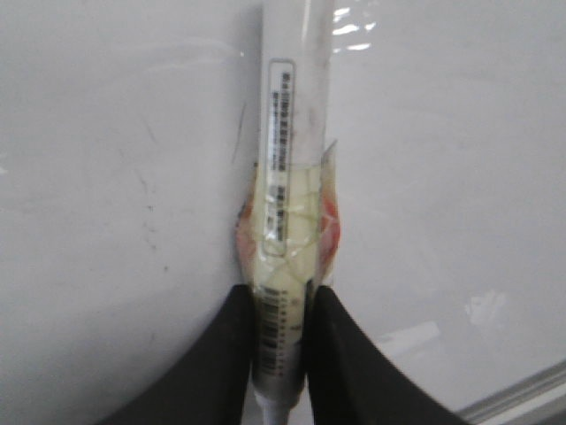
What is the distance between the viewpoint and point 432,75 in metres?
0.12

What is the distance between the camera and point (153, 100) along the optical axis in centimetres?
11.1

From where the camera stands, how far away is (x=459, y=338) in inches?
6.04

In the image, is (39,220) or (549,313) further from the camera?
(549,313)

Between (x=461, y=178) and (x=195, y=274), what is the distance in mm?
85

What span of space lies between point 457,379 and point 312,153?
11.4 centimetres

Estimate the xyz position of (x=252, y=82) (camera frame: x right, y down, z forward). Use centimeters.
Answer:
(-0.8, -2.9, 11.3)

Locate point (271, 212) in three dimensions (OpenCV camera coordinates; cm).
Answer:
(-0.3, 0.4, 9.7)

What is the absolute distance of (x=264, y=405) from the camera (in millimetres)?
108

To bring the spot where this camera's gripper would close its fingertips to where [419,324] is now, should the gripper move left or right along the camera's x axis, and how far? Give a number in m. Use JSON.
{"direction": "right", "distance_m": 0.046}

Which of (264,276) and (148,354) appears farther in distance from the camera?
(148,354)

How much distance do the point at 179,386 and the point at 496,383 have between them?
5.49 inches

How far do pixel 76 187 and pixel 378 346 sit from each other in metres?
0.10

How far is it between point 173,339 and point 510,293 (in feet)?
0.37

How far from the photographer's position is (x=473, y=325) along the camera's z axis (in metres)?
0.15

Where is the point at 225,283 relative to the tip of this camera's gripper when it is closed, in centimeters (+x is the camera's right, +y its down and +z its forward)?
(-1.6, -0.8, 0.7)

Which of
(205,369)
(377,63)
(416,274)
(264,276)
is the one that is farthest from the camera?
(416,274)

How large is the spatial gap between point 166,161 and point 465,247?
0.10 m

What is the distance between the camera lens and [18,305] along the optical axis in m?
0.12

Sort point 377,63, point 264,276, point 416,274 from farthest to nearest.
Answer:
point 416,274 > point 377,63 > point 264,276

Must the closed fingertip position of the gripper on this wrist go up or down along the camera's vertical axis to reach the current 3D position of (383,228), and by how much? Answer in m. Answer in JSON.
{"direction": "up", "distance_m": 0.023}

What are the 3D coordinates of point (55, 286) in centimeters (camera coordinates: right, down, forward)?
(-6.1, 2.4, 11.7)

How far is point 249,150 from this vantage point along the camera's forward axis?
4.62 inches

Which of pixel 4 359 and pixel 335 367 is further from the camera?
pixel 4 359

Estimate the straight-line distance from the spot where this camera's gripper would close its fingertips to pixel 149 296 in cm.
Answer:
3.7

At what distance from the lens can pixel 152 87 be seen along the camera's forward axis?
11.0cm

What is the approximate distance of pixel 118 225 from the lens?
0.378 ft
